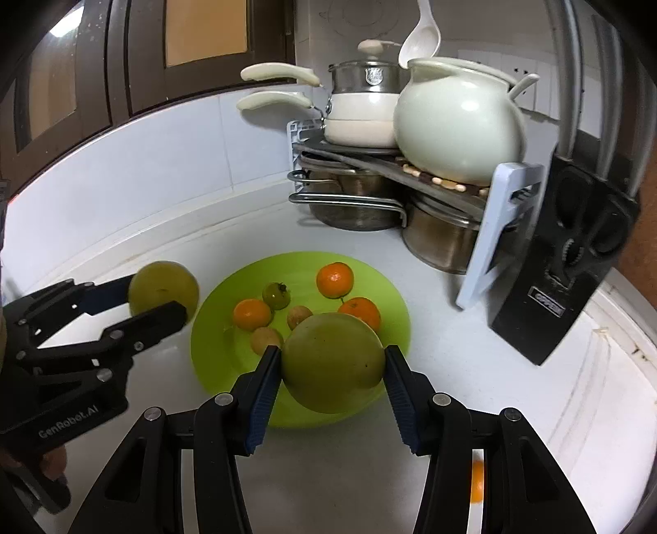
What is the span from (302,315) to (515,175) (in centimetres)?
22.7

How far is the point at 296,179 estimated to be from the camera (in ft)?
1.124

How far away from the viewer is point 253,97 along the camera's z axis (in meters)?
0.320

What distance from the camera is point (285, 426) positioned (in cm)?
16.1

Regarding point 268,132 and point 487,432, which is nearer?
point 487,432

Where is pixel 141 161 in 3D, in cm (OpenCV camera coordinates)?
(-33.0, -21.0, 30.7)

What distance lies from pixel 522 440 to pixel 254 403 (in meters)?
0.089

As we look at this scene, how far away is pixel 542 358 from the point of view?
0.613 ft

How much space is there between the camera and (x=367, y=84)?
27.6 cm

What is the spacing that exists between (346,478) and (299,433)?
52 millimetres

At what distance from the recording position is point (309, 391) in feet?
0.338

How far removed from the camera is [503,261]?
29.1 centimetres

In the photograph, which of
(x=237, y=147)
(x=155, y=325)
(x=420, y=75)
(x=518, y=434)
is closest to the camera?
(x=518, y=434)

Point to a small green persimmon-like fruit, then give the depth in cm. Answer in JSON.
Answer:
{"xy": [276, 295], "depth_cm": 25.8}

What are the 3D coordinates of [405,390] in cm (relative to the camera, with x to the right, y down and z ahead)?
(2.7, 3.9, 8.3)

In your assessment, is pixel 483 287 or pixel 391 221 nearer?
pixel 483 287

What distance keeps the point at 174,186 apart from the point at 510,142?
0.498 meters

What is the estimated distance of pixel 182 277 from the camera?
0.134 meters

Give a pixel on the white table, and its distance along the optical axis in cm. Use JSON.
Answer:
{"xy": [361, 473], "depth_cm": 14.7}
